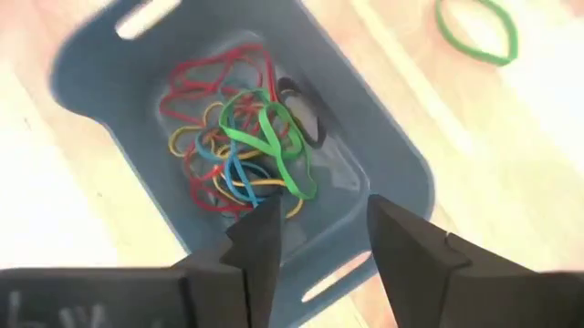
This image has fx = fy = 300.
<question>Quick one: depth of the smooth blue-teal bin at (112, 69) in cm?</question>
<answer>Somewhere near 19.3 centimeters.</answer>
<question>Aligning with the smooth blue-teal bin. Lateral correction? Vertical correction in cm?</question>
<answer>Move 12.8 centimeters to the left and 4.6 centimeters up.</answer>
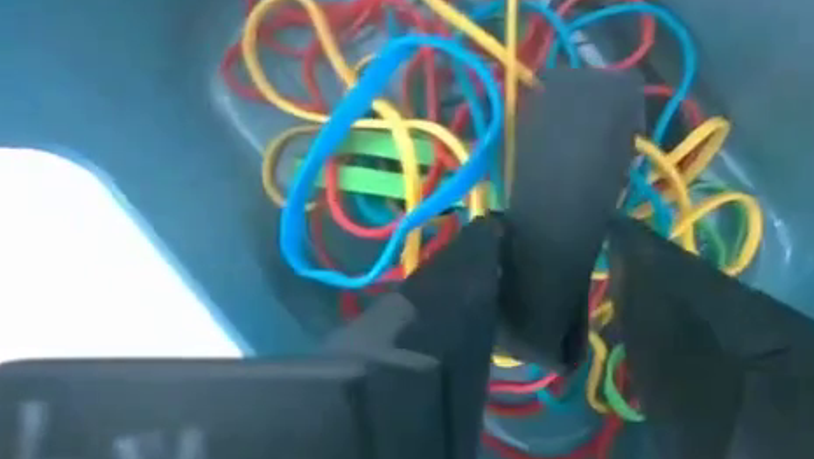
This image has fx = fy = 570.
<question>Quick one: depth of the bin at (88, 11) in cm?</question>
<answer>Somewhere near 12.6 centimeters.</answer>
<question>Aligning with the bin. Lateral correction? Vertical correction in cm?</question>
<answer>Move 10.0 centimeters to the left and 4.3 centimeters up.</answer>
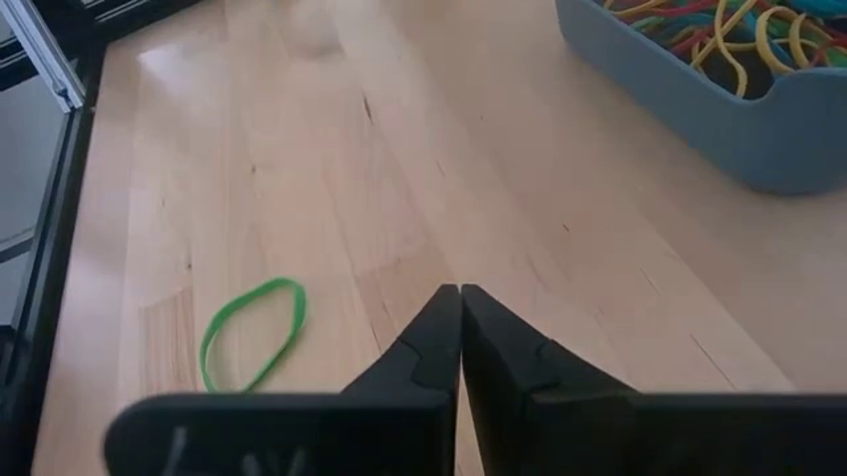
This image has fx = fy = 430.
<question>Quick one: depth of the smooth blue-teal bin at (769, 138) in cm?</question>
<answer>Somewhere near 16.2 centimeters.</answer>
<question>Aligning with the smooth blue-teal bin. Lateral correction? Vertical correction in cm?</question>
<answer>Move 12.1 centimeters to the right and 3.5 centimeters up.</answer>
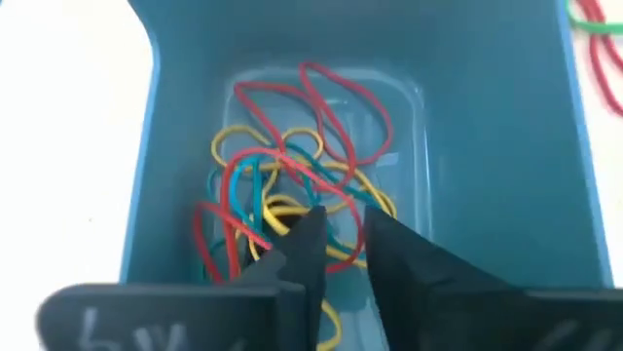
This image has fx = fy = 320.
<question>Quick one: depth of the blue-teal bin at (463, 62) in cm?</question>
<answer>Somewhere near 13.9 centimeters.</answer>
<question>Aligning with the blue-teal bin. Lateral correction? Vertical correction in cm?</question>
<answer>Move 5.7 centimeters to the right and 5.4 centimeters up.</answer>
